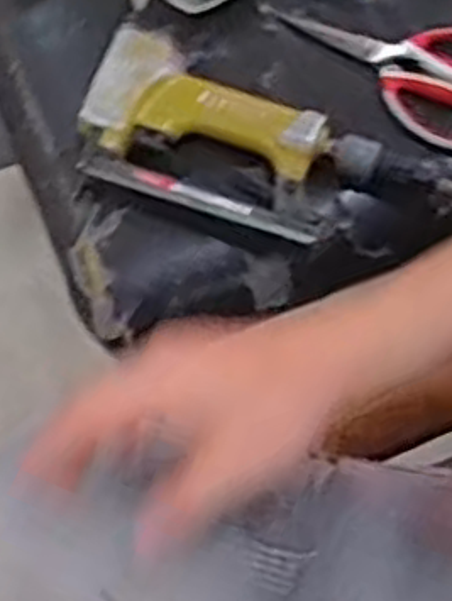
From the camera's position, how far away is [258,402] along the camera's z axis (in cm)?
51.6

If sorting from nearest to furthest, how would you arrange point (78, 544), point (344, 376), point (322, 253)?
point (344, 376), point (78, 544), point (322, 253)

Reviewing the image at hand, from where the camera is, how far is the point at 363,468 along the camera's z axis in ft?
1.85

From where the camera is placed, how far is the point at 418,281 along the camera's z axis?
1.673 feet

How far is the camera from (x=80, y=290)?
75.3 centimetres

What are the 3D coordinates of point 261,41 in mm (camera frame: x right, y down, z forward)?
(27, -197, 814)

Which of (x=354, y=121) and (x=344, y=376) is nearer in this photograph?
(x=344, y=376)

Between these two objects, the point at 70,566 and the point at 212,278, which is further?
the point at 212,278

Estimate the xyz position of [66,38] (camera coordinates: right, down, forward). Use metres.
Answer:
(-0.127, -0.210, 0.851)

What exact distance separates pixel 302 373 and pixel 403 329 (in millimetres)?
53

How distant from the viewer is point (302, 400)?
51.7 cm

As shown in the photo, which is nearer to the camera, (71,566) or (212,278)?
(71,566)

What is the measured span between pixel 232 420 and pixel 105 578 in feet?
0.47

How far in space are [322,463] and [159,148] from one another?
27.4 cm

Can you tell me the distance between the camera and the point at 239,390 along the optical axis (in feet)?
1.69

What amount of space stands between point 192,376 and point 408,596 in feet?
0.51

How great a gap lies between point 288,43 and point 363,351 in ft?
1.23

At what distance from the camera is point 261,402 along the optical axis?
0.52 meters

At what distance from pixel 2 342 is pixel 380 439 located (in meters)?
0.65

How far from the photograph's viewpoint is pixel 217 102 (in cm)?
76.4

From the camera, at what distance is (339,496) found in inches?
21.79

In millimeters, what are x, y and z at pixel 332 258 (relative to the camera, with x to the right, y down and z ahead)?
(75, -30, 746)

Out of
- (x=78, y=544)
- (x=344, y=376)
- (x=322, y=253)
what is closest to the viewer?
(x=344, y=376)
